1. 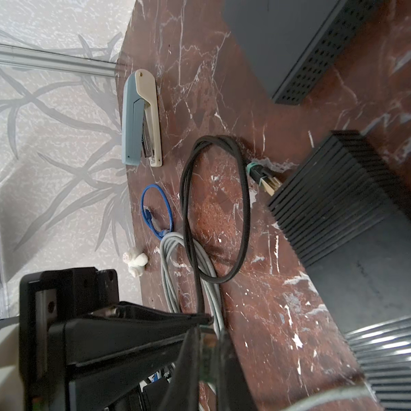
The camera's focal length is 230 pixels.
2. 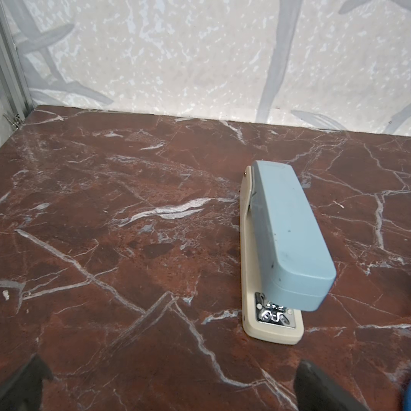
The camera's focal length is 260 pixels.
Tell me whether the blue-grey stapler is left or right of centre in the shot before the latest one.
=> left
